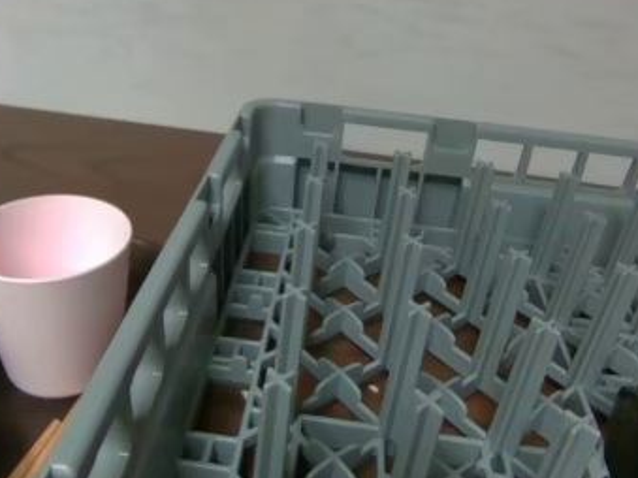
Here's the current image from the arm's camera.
1. How much distance separates the camera from the spot at pixel (452, 96)? Tell me briefly.
About 58.5 cm from the camera.
2. Out of the spot at pixel (337, 172) and the spot at pixel (162, 433), which is closer in? Tell me briefly.
The spot at pixel (162, 433).
3. Checking: how far is the spot at pixel (337, 172) from the spot at pixel (162, 433)? Tell me briefly.
Looks like 24.0 cm.
4. How far is the spot at pixel (486, 102) beyond the spot at pixel (542, 230) as seen from the camera? Tell me briefly.
15.0 cm, approximately.
